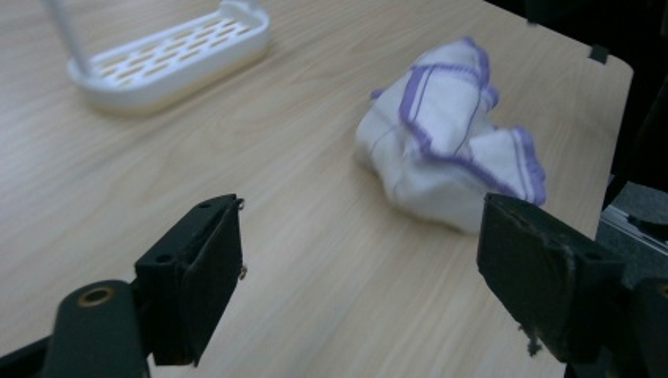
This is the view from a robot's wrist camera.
closer to viewer the spot at pixel column 73, row 266 vs the tall loop handle at column 68, row 33 - The spot at pixel column 73, row 266
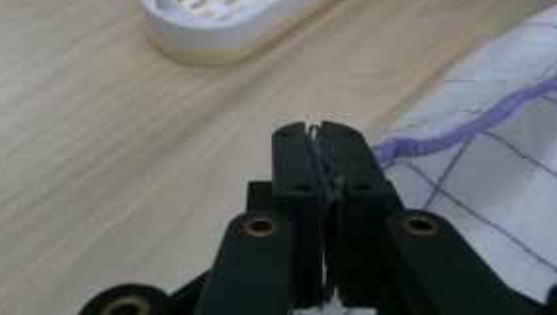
closer to viewer the spot at pixel column 229, row 278 vs the spot at pixel column 2, row 147 - The spot at pixel column 229, row 278
